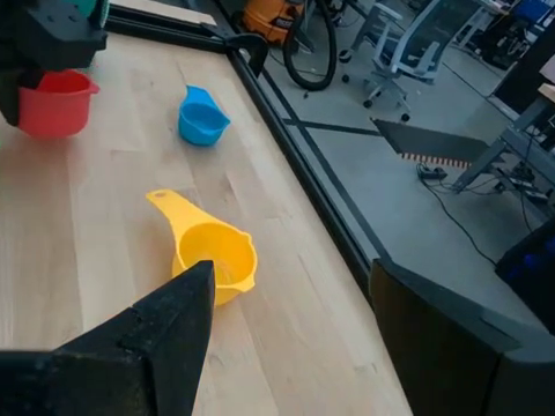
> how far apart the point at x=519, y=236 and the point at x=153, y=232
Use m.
Best guess: 2.98 metres.
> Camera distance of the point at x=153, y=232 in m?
0.37 metres or so.
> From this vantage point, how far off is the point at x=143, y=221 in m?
I'd estimate 0.37 metres.
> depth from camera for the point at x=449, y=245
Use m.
I'd say 2.27 metres.
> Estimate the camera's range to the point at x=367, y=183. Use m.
That's 2.34 metres.
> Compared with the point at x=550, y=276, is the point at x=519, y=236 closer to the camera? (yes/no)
No.
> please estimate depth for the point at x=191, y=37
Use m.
About 0.66 metres from the camera.
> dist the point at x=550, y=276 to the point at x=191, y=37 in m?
~2.45 metres
